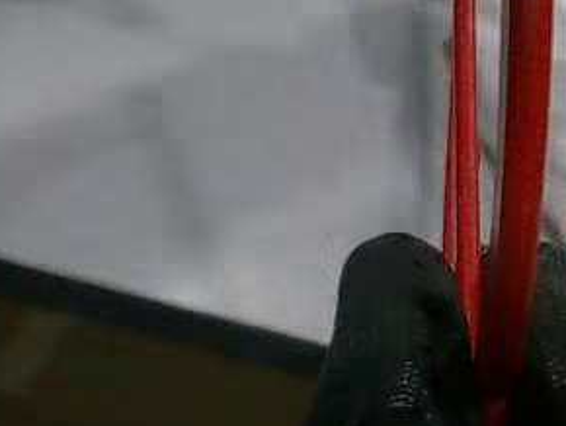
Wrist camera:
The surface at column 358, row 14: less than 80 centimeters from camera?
Yes.
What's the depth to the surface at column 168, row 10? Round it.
The depth is 31 centimeters.
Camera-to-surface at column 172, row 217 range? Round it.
Somewhere near 23 centimeters.
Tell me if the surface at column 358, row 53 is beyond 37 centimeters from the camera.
No.
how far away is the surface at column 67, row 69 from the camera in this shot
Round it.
About 28 centimeters.
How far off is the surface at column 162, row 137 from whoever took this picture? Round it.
26 centimeters, roughly.
